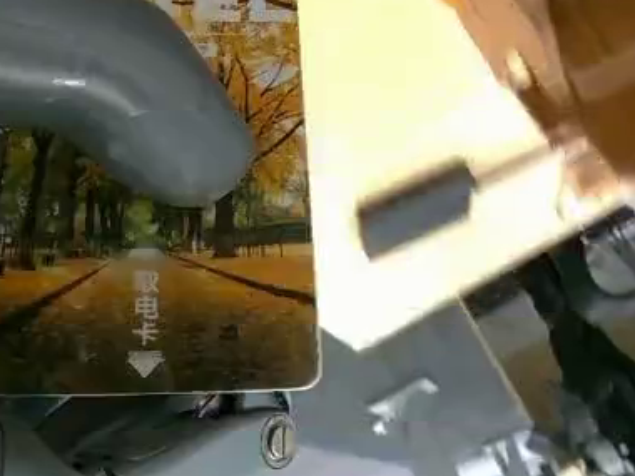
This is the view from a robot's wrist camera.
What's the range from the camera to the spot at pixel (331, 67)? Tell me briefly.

Looks like 0.333 metres.

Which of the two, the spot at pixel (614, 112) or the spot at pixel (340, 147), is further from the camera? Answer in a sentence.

The spot at pixel (340, 147) is deeper.

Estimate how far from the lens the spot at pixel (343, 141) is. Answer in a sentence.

That's 0.383 metres.

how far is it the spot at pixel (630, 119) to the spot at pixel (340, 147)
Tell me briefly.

0.196 metres

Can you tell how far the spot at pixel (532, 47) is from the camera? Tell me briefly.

0.194 metres from the camera.

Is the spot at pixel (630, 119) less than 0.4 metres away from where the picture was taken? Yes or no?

yes

